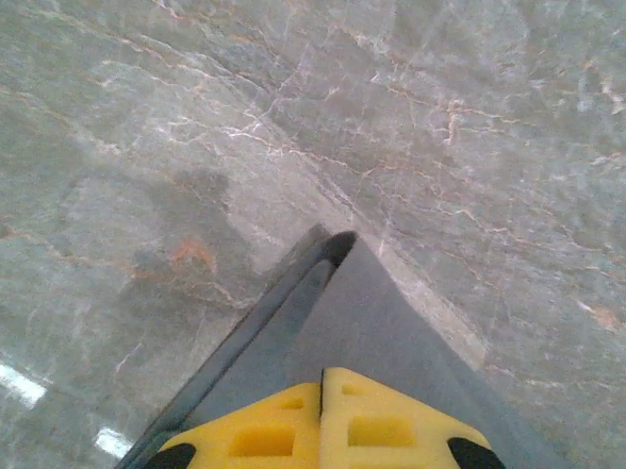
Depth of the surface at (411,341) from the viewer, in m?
Approximately 0.211 m.
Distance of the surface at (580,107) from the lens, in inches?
Close to 9.0 in.
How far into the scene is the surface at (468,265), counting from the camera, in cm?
Somewhere near 21.7 cm.
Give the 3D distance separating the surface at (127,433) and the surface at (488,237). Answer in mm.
Close to 195 mm.
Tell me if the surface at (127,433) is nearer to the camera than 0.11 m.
no
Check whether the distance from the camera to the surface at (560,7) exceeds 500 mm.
no
